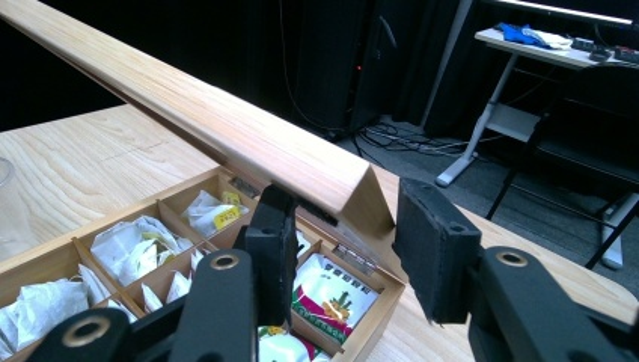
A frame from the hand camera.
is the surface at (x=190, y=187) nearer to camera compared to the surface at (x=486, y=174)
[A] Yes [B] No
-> [A] Yes
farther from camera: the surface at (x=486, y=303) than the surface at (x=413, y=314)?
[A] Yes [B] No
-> [B] No
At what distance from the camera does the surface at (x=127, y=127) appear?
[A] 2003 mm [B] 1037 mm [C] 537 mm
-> [C] 537 mm
